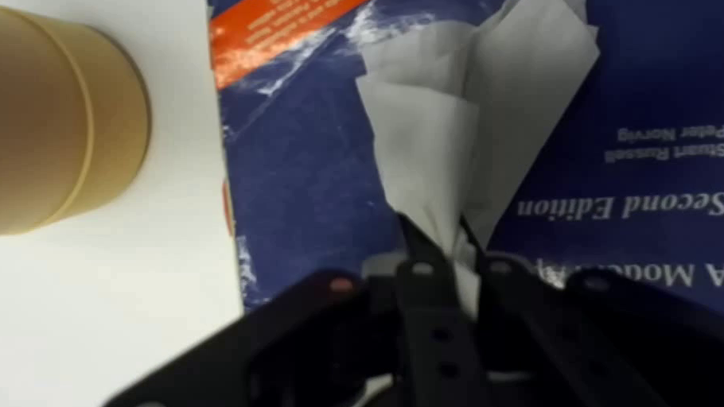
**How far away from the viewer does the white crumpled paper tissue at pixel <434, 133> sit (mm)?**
Close to 150 millimetres.

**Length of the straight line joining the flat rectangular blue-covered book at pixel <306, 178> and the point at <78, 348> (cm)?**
About 16.9 centimetres, straight-line.

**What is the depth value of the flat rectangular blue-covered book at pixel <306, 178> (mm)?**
I'd say 216 millimetres.

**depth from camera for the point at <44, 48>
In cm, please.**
About 21.0 centimetres.

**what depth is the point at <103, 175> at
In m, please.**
Estimated at 0.241 metres.

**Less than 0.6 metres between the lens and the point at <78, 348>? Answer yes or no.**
yes

